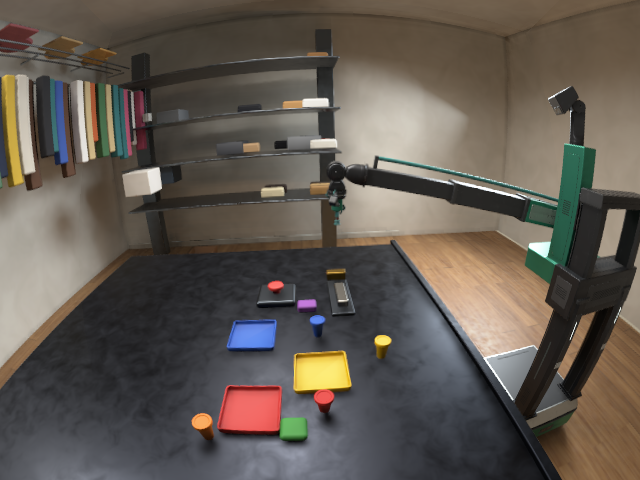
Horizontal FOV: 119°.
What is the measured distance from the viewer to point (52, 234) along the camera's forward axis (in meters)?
2.390

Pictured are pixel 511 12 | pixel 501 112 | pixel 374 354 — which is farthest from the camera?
pixel 501 112

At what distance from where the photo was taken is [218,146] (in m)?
3.055

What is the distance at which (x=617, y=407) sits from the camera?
107.8 cm

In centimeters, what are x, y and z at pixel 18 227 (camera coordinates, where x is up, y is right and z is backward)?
(11.7, -282.3, -188.3)

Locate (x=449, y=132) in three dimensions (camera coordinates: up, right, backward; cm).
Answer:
(144.8, 174.4, -371.1)

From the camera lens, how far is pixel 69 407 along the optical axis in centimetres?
54.1

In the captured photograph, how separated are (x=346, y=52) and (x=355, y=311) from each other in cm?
343.6

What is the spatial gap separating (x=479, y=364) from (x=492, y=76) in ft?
14.104

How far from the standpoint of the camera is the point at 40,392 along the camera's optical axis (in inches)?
21.86

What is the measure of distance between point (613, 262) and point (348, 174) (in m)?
1.208

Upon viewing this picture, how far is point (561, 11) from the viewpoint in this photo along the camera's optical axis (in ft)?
6.246

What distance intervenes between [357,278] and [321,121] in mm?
2520

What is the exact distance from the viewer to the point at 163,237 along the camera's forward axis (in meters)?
3.651

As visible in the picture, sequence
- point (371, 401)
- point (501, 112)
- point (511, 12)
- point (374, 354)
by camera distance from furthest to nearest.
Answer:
point (501, 112)
point (511, 12)
point (374, 354)
point (371, 401)

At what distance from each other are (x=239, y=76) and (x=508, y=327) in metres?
3.912

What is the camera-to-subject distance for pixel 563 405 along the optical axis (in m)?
1.061

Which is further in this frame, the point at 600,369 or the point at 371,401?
the point at 600,369

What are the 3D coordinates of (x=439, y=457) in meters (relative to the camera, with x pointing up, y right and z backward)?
(-0.442, 0.243, -0.481)

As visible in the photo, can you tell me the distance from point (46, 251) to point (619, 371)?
17.024ft

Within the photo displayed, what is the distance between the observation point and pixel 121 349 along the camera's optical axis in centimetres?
80.1

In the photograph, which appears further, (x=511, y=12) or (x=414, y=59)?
(x=414, y=59)
